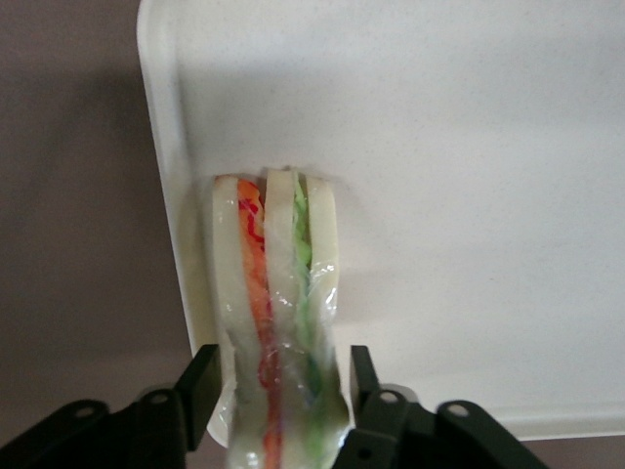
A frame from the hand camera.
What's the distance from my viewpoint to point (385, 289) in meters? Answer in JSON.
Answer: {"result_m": 0.21}
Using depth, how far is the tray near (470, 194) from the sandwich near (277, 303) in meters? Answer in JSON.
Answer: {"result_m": 0.11}
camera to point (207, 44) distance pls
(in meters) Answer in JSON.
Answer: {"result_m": 0.15}
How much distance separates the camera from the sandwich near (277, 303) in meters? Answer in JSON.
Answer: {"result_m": 0.14}
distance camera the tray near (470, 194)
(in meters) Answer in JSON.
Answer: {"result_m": 0.18}
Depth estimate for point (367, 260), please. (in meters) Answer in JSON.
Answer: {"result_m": 0.20}
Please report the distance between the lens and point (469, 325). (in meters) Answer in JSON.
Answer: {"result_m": 0.22}
